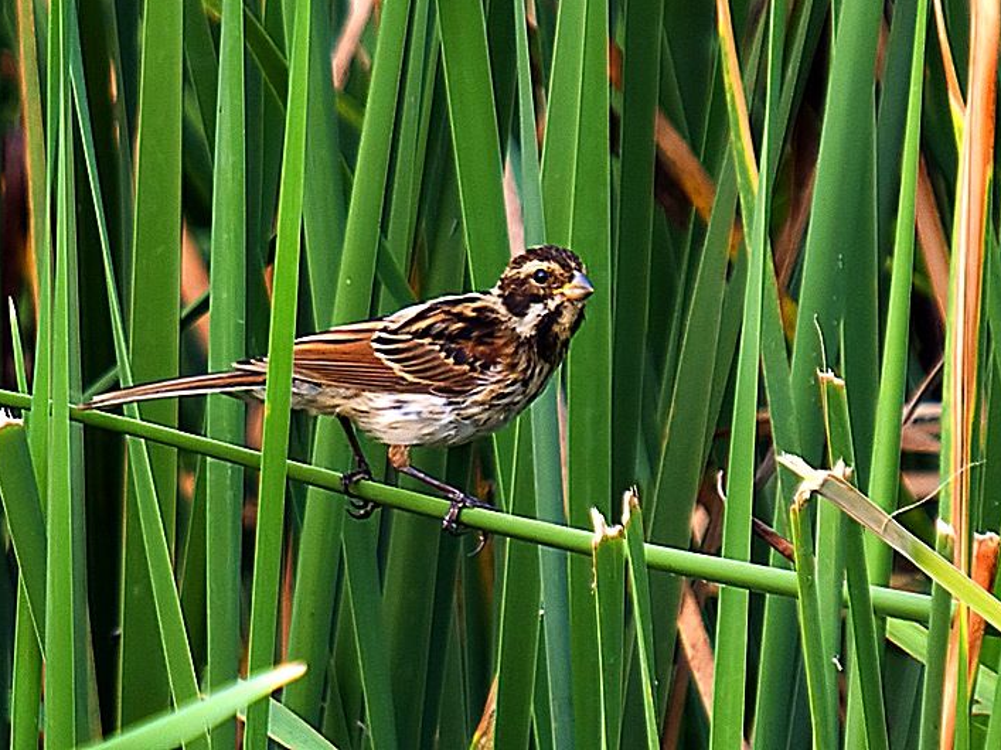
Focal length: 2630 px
<question>What is the longest measurement of the bird at (x=421, y=368)?
(A) 145 millimeters
(B) 297 millimeters</question>
<answer>A</answer>
